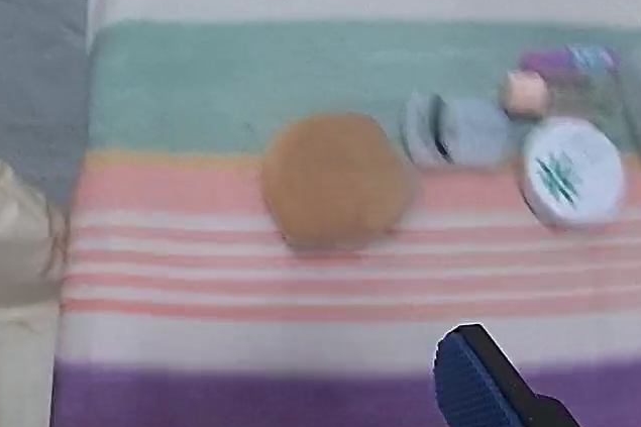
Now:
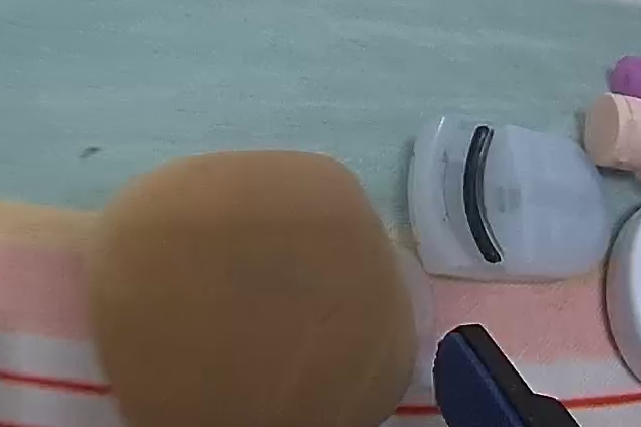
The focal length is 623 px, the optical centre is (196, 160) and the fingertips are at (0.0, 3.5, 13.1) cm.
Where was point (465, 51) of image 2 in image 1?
[433, 61]
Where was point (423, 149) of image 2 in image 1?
[409, 111]
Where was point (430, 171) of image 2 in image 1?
[413, 120]
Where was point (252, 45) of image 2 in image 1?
[321, 68]
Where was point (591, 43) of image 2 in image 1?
[510, 47]
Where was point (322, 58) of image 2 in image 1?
[357, 70]
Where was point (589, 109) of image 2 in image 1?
[503, 84]
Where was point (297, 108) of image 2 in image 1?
[347, 97]
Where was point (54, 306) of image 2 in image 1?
[244, 199]
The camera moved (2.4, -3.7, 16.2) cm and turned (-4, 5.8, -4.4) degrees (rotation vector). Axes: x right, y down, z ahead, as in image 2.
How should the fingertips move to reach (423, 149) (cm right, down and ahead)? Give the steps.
In image 1: (409, 111)
Lens distortion: too large to triangulate
Depth by eye ≈ 14.1 cm
Right of the camera ≈ 5.4 cm
Down from the camera ≈ -0.3 cm
Offset = (right, down, depth) − fingertips = (5.4, -0.3, 14.1) − (0.0, 3.5, 13.1) = (5.4, -3.8, 1.0) cm
Between the fingers? no
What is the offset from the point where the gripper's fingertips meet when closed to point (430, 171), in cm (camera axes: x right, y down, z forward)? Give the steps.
In image 1: (413, 120)
Lens distortion: too large to triangulate
Depth by eye ≈ 13.8 cm
Right of the camera ≈ 5.4 cm
Down from the camera ≈ 0.2 cm
Offset = (right, down, depth) − fingertips = (5.4, 0.2, 13.8) − (0.0, 3.5, 13.1) = (5.4, -3.3, 0.7) cm
Between the fingers? no
